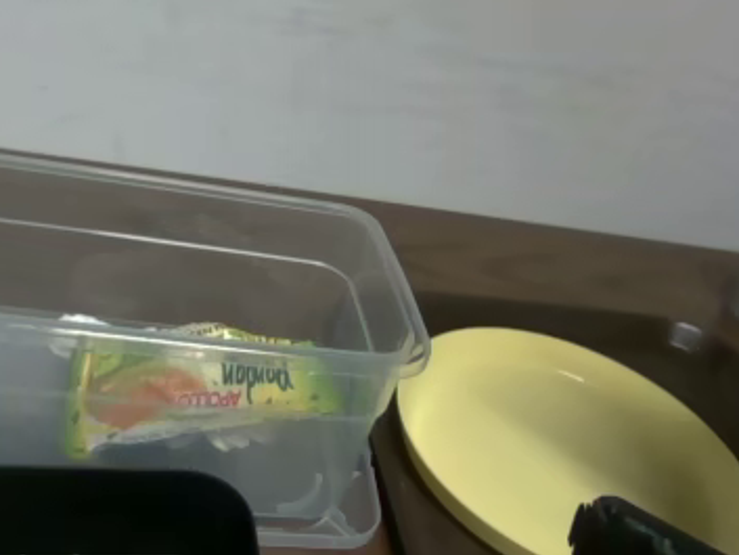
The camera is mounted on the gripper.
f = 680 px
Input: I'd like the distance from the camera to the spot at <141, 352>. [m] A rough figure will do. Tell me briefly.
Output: The depth of the spot at <141, 352> is 0.22 metres.
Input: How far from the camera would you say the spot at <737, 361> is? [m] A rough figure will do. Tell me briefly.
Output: In camera coordinates, the spot at <737, 361> has a depth of 0.51 metres.
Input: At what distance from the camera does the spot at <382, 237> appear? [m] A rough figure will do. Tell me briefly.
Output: The z-distance from the camera to the spot at <382, 237> is 0.32 metres.
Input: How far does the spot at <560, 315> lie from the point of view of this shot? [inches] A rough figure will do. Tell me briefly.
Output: The distance from the camera to the spot at <560, 315> is 20 inches.
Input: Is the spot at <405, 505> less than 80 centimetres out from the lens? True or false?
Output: true
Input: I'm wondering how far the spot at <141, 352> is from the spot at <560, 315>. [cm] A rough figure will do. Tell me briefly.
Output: The Euclidean distance from the spot at <560, 315> to the spot at <141, 352> measures 35 centimetres.
